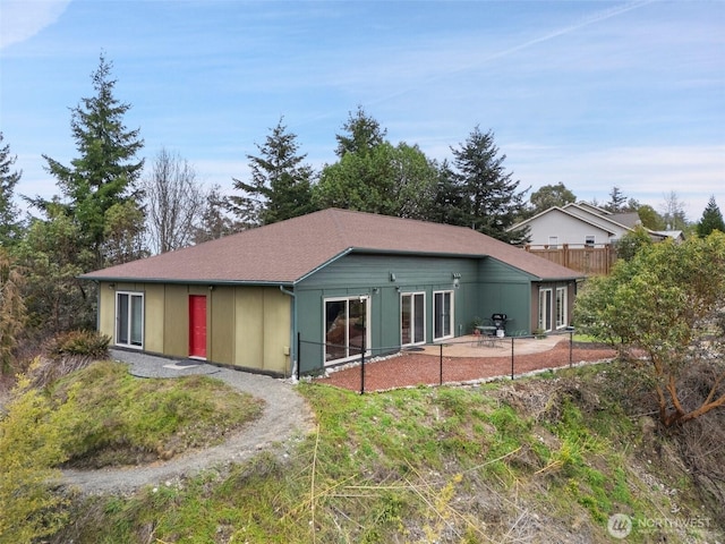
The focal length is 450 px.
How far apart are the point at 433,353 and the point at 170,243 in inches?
812

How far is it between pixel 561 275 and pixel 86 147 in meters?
23.8

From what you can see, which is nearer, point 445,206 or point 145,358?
point 145,358

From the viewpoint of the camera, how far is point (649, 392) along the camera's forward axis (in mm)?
10891

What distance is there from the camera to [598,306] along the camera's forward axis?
10.6 metres

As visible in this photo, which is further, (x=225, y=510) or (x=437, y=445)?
(x=437, y=445)

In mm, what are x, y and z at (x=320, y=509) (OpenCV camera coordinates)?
(-545, 3045, 5719)

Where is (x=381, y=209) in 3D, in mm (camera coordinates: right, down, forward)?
(1259, -4233, 30016)

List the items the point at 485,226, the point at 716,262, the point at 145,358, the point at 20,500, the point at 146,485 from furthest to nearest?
the point at 485,226 → the point at 145,358 → the point at 716,262 → the point at 146,485 → the point at 20,500

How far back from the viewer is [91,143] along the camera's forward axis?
75.3ft

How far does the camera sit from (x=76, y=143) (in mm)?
23406

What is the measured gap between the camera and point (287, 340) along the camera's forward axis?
10281 mm

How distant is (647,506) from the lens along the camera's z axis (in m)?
8.20

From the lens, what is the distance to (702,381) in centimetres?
1117

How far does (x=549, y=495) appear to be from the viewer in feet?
24.4

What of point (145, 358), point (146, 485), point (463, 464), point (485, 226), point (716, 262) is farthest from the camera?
point (485, 226)

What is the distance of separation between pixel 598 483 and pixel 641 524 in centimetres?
83

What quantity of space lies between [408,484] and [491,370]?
18.0ft

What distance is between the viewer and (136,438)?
7344 mm

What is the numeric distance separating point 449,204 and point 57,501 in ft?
97.9

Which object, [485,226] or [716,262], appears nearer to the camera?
[716,262]

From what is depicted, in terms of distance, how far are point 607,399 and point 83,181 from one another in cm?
2446

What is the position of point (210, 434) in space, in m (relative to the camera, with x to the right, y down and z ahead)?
(-2.49, 2.65, 7.27)
